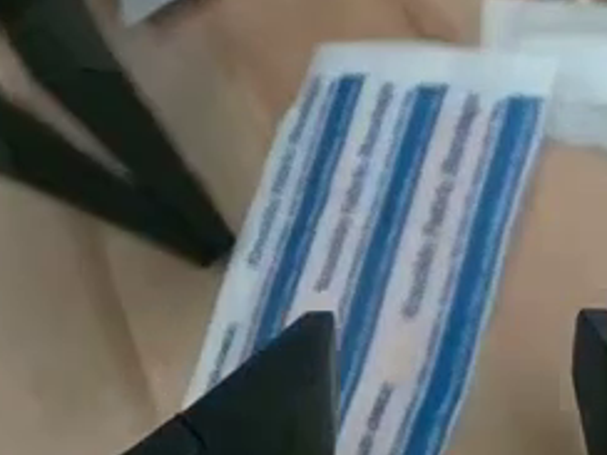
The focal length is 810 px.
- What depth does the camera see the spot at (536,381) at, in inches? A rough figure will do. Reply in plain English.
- Relative to the camera, the spot at (536,381) sits at a depth of 5 inches.
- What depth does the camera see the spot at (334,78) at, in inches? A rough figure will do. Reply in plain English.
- Relative to the camera, the spot at (334,78) sits at a depth of 6 inches.
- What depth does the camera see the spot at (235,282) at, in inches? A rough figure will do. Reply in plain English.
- Relative to the camera, the spot at (235,282) sits at a depth of 6 inches.
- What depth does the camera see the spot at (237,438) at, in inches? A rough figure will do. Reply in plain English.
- Relative to the camera, the spot at (237,438) sits at a depth of 3 inches.
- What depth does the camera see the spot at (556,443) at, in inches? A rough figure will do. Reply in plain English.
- Relative to the camera, the spot at (556,443) sits at a depth of 4 inches.
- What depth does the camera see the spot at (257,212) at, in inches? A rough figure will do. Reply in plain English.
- Relative to the camera, the spot at (257,212) sits at a depth of 6 inches.
